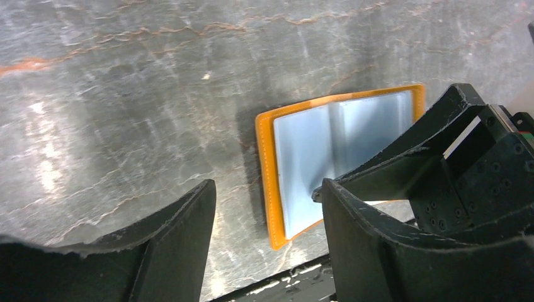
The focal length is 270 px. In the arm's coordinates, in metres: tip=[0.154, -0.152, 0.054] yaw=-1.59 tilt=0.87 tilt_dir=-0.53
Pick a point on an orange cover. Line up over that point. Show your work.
Orange cover: at (266, 117)
Going straight down, the gripper lands at: (233, 169)
Offset right in the picture ≈ 0.022 m
Offset up in the picture ≈ 0.035 m
Picture right, in the arm's axes = (cos(yaw), sin(yaw)) = (cos(-1.59), sin(-1.59)) = (-0.019, -1.000)
Picture up, in the arm's axes = (-sin(yaw), cos(yaw)) = (1.000, -0.019)
Move = offset right * picture right + offset up * picture up = 0.022 * (-0.019, -1.000) + 0.035 * (1.000, -0.019) = (0.035, -0.023) m
Goal = tip + move = (0.154, -0.152) + (0.035, -0.023) = (0.189, -0.175) m
Distance to move = sqrt(0.035^2 + (-0.023)^2) = 0.042 m
Lined up already (within 0.02 m)? 0.042 >= 0.02, so no
